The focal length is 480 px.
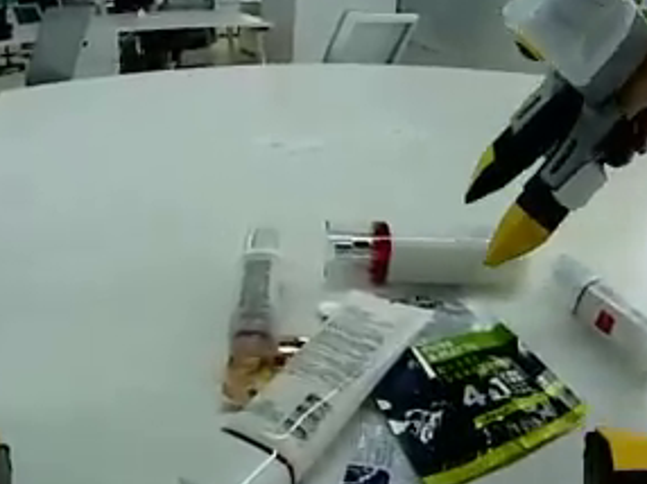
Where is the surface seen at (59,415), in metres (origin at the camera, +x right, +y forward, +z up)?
(-0.146, 0.227, -0.099)

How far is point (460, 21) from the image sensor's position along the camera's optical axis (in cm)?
307.2

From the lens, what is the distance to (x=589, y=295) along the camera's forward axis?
0.323 m

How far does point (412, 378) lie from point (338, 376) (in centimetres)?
5.6

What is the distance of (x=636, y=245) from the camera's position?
1.483 feet

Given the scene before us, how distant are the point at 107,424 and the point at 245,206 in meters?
0.270

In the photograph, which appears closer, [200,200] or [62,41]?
[200,200]

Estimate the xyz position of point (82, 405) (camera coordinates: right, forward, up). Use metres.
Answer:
(-0.135, 0.236, -0.095)

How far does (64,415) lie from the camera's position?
22.8cm

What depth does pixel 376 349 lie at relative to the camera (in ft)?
0.874

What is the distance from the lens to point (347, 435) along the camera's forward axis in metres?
0.238

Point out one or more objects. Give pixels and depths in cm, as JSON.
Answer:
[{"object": "bottle", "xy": [437, 261], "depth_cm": 35.5}, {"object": "small white tube", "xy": [609, 320], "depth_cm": 30.6}]

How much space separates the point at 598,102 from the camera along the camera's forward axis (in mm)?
236

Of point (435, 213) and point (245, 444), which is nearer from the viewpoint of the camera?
point (245, 444)

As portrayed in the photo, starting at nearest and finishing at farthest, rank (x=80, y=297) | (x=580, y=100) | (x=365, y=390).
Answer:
(x=365, y=390) < (x=580, y=100) < (x=80, y=297)

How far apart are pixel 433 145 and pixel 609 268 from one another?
32.7 cm

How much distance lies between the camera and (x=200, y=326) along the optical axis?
12.12 inches

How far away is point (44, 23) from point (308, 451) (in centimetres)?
224.5
